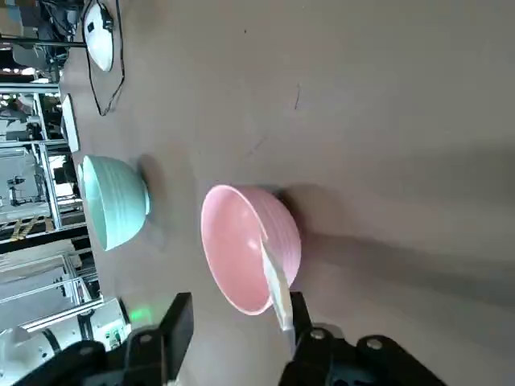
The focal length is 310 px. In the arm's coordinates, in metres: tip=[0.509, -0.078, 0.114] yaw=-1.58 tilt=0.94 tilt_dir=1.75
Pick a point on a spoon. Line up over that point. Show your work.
Spoon: pixel (273, 277)
Going straight down, the gripper lands at: (277, 288)
Offset right in the picture ≈ -0.007 m
Offset up in the picture ≈ 0.002 m
Picture right, in the arm's axes = (cos(yaw), sin(yaw)) = (cos(-1.58), sin(-1.58)) = (-0.009, -1.000)
Picture up, in the arm's axes = (-sin(yaw), cos(yaw)) = (1.000, -0.009)
Move = offset right · picture right + offset up · picture up = -0.007 · (-0.009, -1.000) + 0.002 · (1.000, -0.009) = (0.002, 0.007) m
New position = tip + move = (0.509, -0.078) + (0.002, 0.007) = (0.511, -0.071) m
Length of the move = √(0.002² + 0.007²) = 0.007 m
Already lined up (within 0.02 m)? 0.007 < 0.02, so yes
